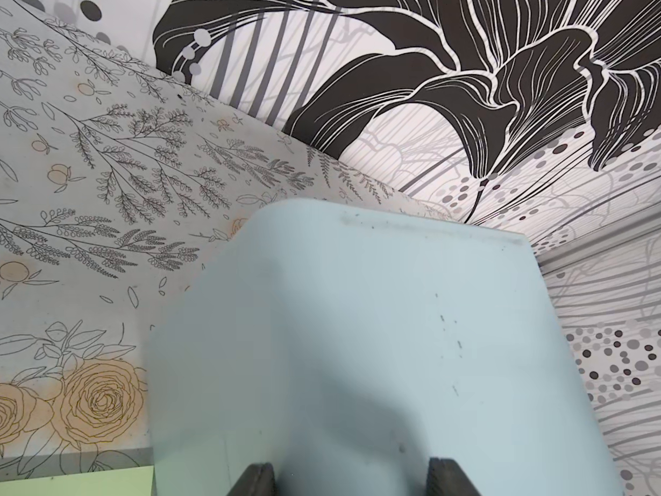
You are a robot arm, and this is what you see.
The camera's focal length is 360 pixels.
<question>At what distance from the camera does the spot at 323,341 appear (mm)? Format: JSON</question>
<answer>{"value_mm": 92}</answer>
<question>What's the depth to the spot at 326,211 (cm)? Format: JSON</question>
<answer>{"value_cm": 10.9}</answer>
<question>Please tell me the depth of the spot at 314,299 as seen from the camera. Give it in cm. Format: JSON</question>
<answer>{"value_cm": 9.5}</answer>
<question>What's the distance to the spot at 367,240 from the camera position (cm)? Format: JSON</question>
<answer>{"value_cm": 11.5}</answer>
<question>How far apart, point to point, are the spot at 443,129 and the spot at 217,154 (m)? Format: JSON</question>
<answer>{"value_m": 0.238}</answer>
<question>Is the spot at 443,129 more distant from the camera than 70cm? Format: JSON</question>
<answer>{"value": false}</answer>
